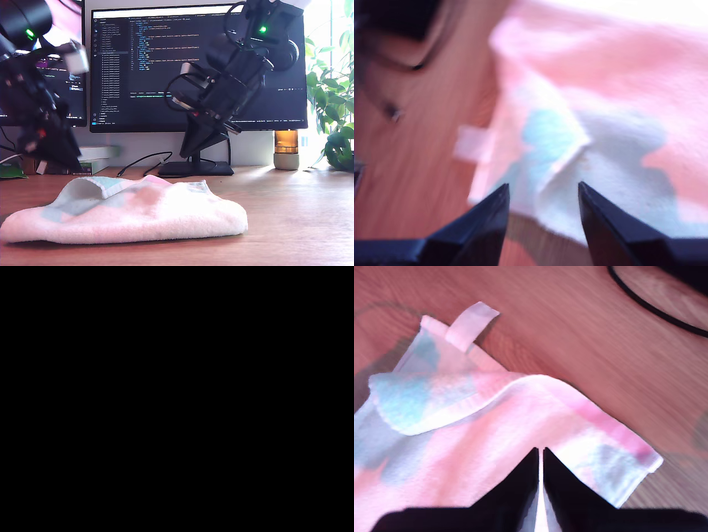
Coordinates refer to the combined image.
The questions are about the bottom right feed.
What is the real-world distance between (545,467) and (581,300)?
156 mm

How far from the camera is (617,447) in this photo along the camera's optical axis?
176 millimetres

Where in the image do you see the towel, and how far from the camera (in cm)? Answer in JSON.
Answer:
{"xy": [493, 428], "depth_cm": 21.3}

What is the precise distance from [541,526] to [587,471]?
0.05 metres

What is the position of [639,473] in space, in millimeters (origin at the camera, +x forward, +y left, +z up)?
(169, -71, -49)

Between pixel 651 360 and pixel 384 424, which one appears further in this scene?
pixel 384 424

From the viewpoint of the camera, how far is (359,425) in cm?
25.7

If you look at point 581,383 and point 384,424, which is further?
point 384,424

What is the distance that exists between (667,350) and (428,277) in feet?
0.81

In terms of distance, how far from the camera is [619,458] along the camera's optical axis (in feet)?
0.57

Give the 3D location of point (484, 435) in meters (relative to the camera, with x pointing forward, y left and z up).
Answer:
(0.214, 0.038, -0.030)

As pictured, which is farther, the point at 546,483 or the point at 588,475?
the point at 588,475

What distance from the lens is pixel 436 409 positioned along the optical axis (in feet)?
0.70

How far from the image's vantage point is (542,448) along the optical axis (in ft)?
0.63

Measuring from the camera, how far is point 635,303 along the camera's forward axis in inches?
7.72

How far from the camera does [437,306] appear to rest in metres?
0.27

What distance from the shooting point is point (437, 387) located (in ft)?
0.72

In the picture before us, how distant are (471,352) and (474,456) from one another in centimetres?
9.1
